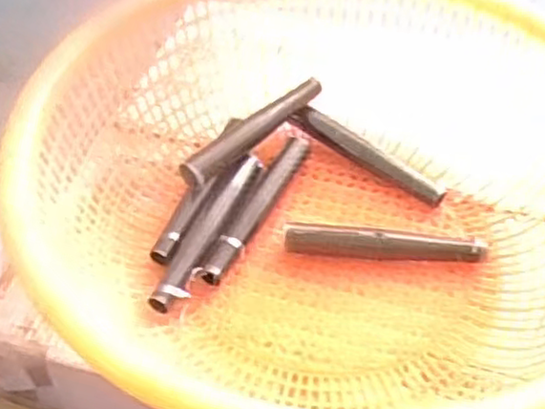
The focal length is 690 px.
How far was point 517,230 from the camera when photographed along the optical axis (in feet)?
1.72

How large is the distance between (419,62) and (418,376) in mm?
259

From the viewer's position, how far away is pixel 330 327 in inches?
18.69

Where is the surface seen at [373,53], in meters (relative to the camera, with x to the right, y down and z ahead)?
(0.085, -0.127, 0.582)

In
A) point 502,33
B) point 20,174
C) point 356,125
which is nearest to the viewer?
point 20,174

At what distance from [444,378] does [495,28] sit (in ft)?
0.89

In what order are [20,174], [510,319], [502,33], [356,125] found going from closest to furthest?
[20,174] < [510,319] < [502,33] < [356,125]

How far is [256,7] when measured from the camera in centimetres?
56.9

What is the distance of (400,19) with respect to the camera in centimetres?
57.0

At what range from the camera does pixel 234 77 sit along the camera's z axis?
0.59 meters

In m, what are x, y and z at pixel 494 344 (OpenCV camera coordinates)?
(0.149, 0.094, 0.463)

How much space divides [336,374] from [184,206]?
0.559 ft

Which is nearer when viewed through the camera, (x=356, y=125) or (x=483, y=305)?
(x=483, y=305)

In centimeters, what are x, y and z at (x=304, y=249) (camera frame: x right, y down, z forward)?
(2.4, 3.3, 50.5)

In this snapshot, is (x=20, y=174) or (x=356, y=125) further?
(x=356, y=125)

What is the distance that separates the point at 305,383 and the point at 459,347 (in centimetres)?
10.8

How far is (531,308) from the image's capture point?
468 millimetres

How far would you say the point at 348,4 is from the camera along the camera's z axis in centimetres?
57.5

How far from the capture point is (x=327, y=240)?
503 millimetres

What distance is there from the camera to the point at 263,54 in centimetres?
58.9

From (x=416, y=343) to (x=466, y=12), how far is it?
26.1 centimetres

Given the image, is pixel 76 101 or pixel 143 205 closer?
pixel 76 101
